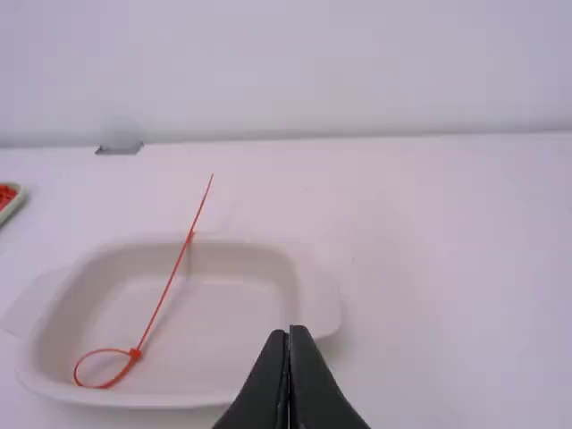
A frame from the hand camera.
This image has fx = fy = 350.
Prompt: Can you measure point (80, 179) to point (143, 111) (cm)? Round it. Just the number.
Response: 14

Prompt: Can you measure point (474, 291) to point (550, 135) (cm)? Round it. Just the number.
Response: 39

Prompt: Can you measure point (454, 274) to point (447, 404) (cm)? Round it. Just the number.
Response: 12

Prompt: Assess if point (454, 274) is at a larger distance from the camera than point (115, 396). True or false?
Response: true

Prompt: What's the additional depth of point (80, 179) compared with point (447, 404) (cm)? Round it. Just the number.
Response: 23

